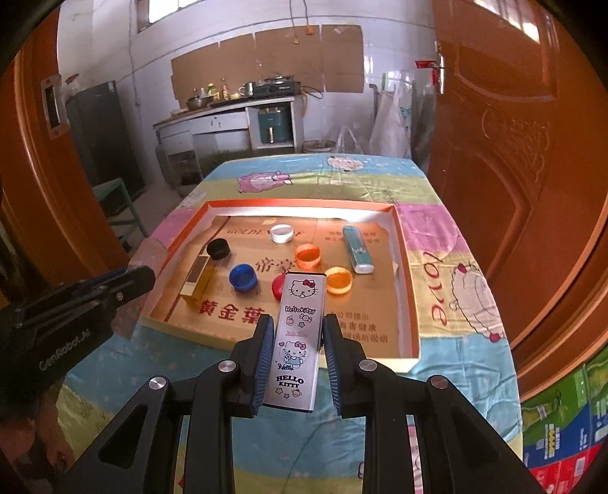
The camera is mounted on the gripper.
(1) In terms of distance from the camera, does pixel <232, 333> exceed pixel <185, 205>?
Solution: No
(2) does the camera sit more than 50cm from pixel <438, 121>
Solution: Yes
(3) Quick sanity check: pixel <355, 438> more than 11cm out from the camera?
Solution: Yes
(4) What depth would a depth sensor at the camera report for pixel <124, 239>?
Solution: Maybe 132.0cm.
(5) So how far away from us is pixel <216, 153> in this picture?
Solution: It's 187.3cm away.
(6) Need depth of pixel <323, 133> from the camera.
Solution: Roughly 182.5cm.
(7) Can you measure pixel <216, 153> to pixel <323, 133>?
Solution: Roughly 97.0cm in a straight line.
